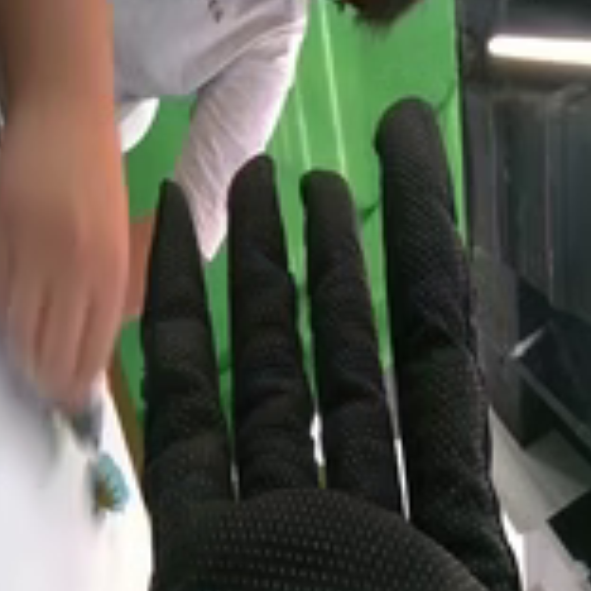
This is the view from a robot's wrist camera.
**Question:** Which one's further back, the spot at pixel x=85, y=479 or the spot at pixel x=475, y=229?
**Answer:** The spot at pixel x=475, y=229.

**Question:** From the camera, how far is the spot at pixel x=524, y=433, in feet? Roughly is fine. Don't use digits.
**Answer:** Nine feet.

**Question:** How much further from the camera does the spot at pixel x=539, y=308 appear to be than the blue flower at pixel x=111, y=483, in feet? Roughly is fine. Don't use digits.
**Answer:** Seven feet.

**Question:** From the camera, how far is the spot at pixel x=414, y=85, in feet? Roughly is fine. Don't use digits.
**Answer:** Four feet.

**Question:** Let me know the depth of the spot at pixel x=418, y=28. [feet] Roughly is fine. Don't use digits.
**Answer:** Four feet.

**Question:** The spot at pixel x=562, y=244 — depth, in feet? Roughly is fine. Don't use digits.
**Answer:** Six feet.

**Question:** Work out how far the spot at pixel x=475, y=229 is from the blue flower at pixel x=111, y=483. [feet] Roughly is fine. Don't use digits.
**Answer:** Eight feet.

